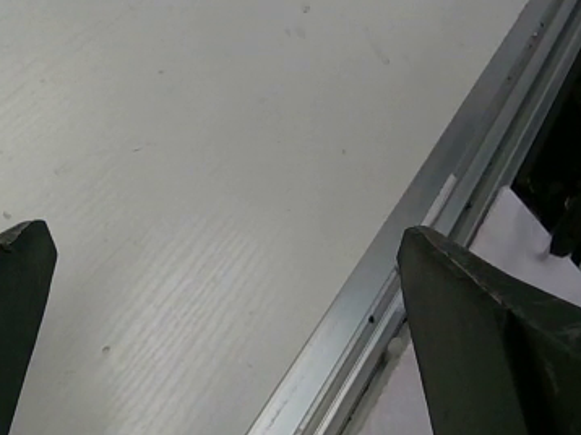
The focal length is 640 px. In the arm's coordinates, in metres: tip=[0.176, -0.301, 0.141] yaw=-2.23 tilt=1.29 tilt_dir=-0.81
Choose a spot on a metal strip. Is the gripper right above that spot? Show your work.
Metal strip: at (453, 195)
Where the gripper would land: (91, 310)
Gap right in the image ~ 0.198 m
Gap up in the image ~ 0.076 m
Image right, in the arm's axes = (cos(yaw), sin(yaw)) = (cos(-2.23), sin(-2.23)) = (-0.612, -0.790)
Image up, in the arm's axes = (-sin(yaw), cos(yaw)) = (0.790, -0.612)
Move = gap right * image right + gap up * image up = 0.198 * (-0.612, -0.790) + 0.076 * (0.790, -0.612) = (-0.061, -0.203) m
Goal = tip + move = (0.176, -0.301) + (-0.061, -0.203) = (0.115, -0.504) m
Distance to move = sqrt((-0.061)**2 + (-0.203)**2) = 0.212 m
Lined up (within 0.02 m)? 0.212 >= 0.02, so no
